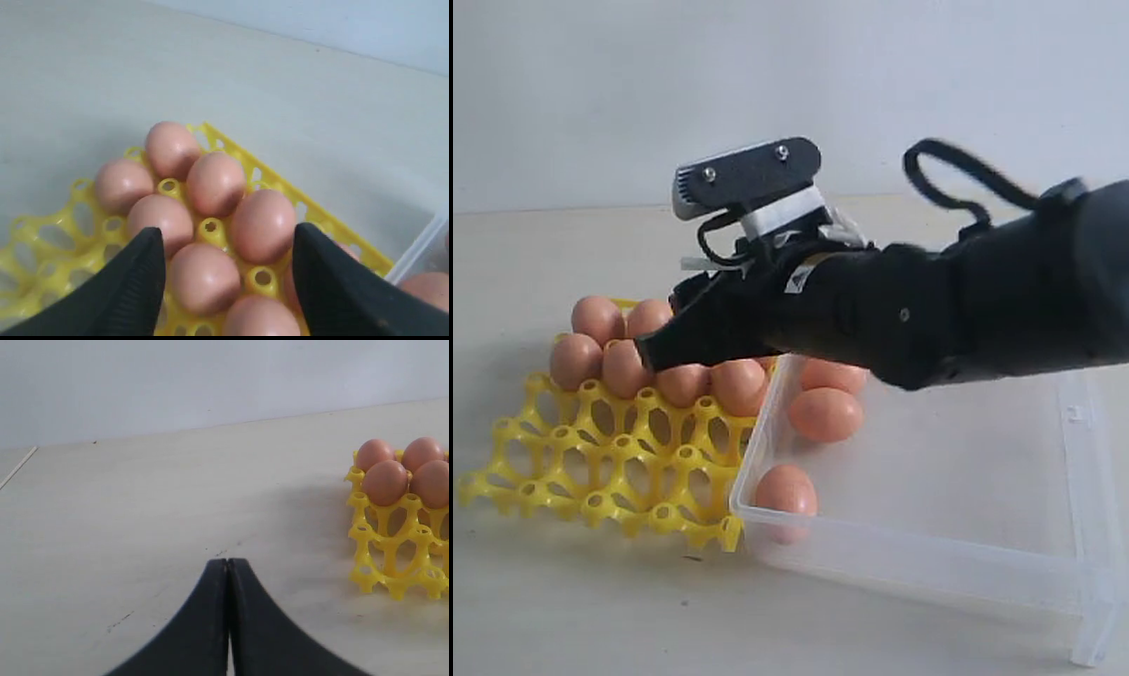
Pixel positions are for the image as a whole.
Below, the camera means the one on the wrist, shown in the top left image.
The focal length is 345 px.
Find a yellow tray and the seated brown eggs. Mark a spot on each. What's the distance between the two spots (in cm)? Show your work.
Yellow tray: at (41, 245), depth ~ 24.4 cm
Seated brown eggs: at (263, 223), depth ~ 20.9 cm
Gap across the image ~ 15.2 cm
Depth gap = 24.4 - 20.9 = 3.5 cm
Total distance = sqrt(gap across the image**2 + depth gap**2) = sqrt(15.2**2 + 3.5**2) = 15.6 cm
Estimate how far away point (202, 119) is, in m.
0.37
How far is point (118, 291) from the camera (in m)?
0.08
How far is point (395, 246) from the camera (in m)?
0.27
